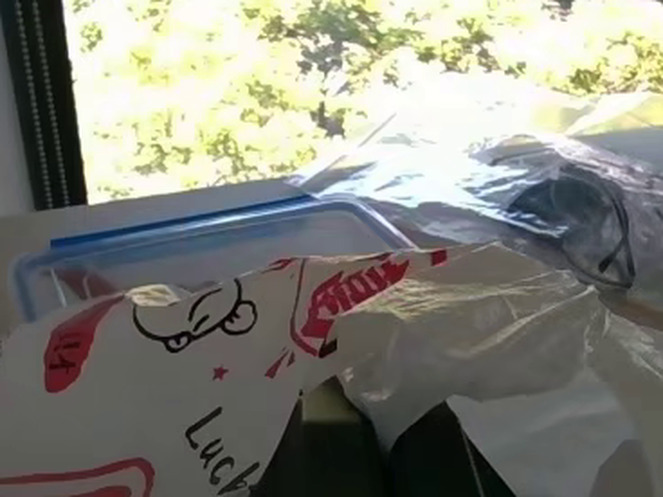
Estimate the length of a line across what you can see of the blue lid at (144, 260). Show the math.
Physical size ≈ 21.3 cm
Edge pixels: (16, 284), (379, 217)
Size in pixels = √((379 − 16)² + (284 − 217)²) = 369 px
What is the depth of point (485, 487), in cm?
7.1
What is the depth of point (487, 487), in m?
0.071
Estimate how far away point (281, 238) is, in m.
0.408
